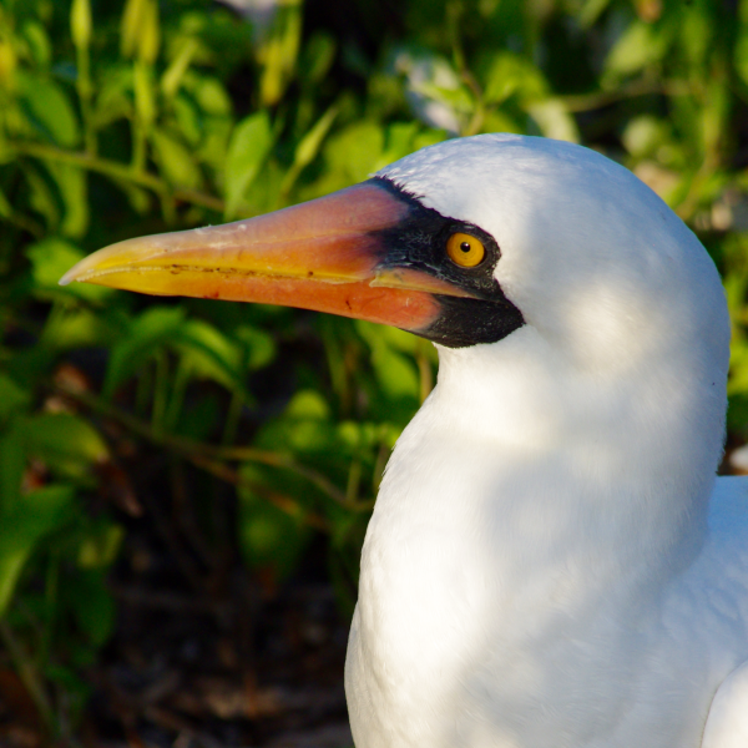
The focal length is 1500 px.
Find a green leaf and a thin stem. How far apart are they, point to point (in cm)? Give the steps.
Green leaf: at (268, 530), depth: about 49.1 cm
Thin stem: at (213, 451), depth: about 45.7 cm
Offset in the image plane: about 3.1 cm
Depth offset = 49.1 - 45.7 = 3.4 cm
Total distance = sqrt(offset in the image plane^2 + depth offset^2) = sqrt(3.1^2 + 3.4^2) = 4.6 cm
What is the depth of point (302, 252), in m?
0.321
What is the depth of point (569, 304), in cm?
30.4
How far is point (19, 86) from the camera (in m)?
0.428
